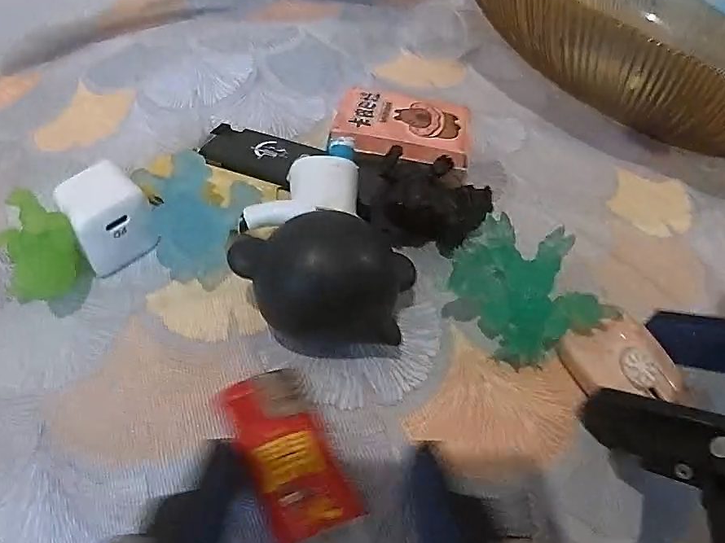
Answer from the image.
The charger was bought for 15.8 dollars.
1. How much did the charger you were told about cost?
15.8 dollars
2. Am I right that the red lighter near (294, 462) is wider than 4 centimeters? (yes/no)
No
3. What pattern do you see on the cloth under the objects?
The cloth has a pattern of overlapping fan or scallop shapes.
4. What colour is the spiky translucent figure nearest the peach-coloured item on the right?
Green
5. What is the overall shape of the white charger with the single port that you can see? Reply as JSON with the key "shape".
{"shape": "rounded cube"}
